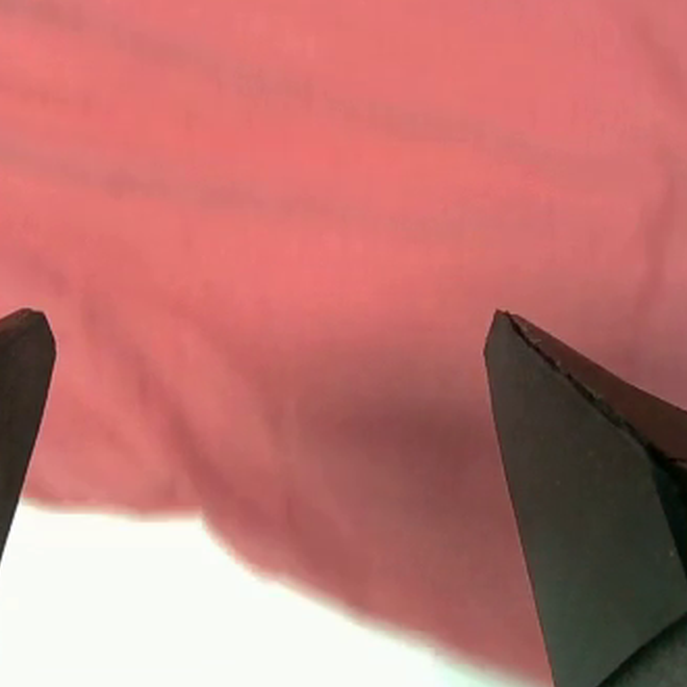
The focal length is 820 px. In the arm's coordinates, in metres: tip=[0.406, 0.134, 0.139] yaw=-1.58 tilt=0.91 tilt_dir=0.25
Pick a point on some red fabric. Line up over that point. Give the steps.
Red fabric: at (282, 55)
Spot straight below the gripper: (402, 288)
Error right in the picture ~ -0.042 m
Error up in the picture ~ 0.077 m
Picture right, in the arm's axes = (cos(yaw), sin(yaw)) = (cos(-1.58), sin(-1.58)) = (-0.009, -1.000)
Picture up, in the arm's axes = (-sin(yaw), cos(yaw)) = (1.000, -0.009)
Move = error right * picture right + error up * picture up = -0.042 * (-0.009, -1.000) + 0.077 * (1.000, -0.009) = (0.077, 0.041) m
New position = tip + move = (0.406, 0.134) + (0.077, 0.041) = (0.483, 0.175) m
Length of the move = sqrt(0.077**2 + 0.041**2) = 0.087 m
Lined up before moving (within 0.02 m)? 0.087 >= 0.02, so no
